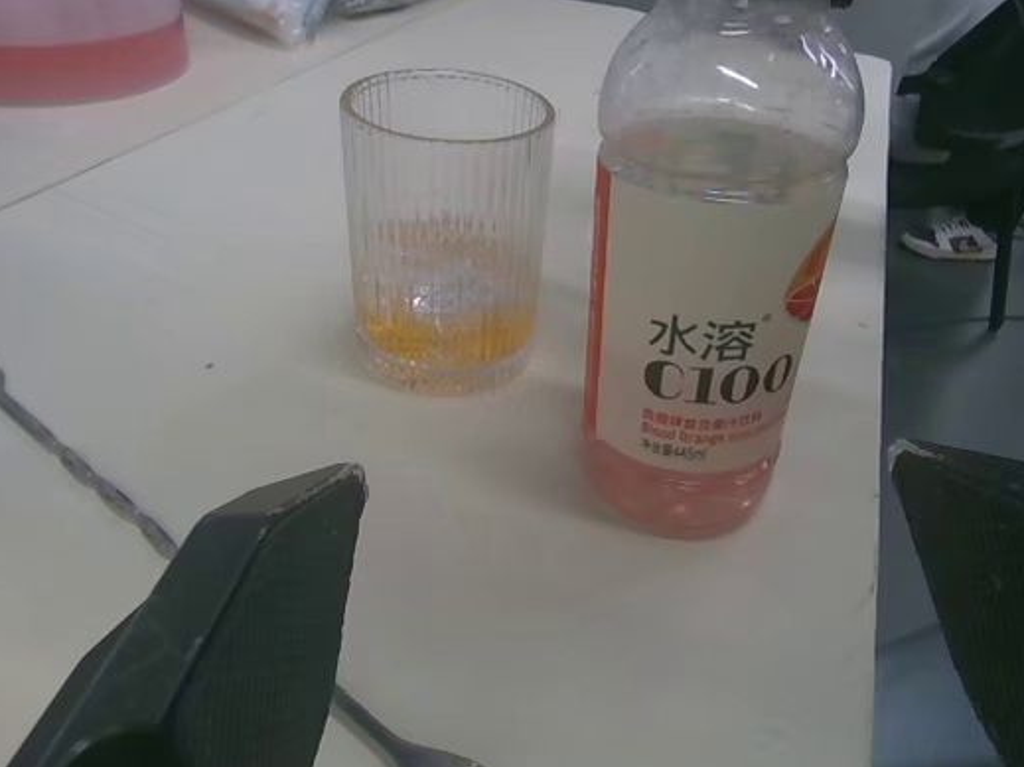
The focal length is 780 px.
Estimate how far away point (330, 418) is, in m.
0.27
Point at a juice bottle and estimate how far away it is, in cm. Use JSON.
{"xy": [731, 91], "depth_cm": 17.3}
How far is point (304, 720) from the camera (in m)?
0.08
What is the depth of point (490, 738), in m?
0.18
